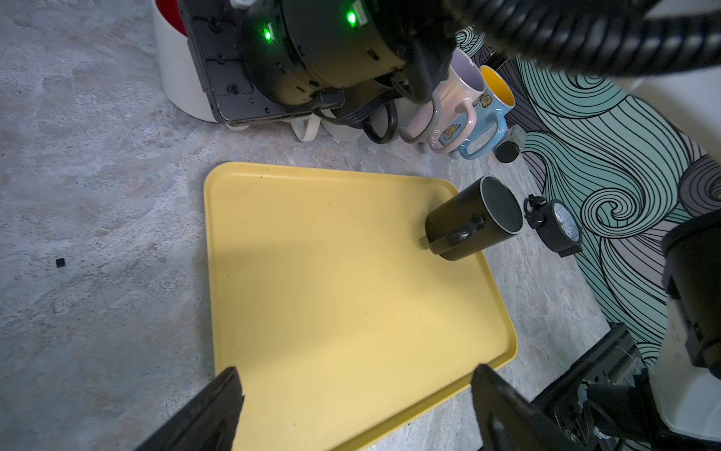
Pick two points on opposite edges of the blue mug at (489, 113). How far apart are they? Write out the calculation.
Physical size ≈ 14.6 cm
Opposite edges: (477, 157), (500, 76)
Size in pixels = √((500 − 477)² + (157 − 76)²) = 84 px
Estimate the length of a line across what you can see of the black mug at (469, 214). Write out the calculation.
Physical size ≈ 7.3 cm
Opposite edges: (460, 193), (483, 248)
Size in pixels = √((483 − 460)² + (248 − 193)²) = 60 px
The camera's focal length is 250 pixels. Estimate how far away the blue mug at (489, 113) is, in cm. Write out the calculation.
Distance = focal length × physical size / size in pixels = 250 × 14.6 / 84 = 43.5 cm
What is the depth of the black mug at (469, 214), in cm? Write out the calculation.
Distance = focal length × physical size / size in pixels = 250 × 7.3 / 60 = 30.4 cm
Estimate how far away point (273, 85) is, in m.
0.16
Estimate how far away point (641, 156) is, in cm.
54.7
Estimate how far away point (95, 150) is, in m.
0.22
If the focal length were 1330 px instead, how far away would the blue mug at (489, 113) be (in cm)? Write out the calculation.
Distance = focal length × physical size / size in pixels = 1330 × 14.6 / 84 = 231.2 cm
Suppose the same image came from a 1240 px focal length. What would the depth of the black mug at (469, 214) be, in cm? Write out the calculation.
Distance = focal length × physical size / size in pixels = 1240 × 7.3 / 60 = 150.9 cm
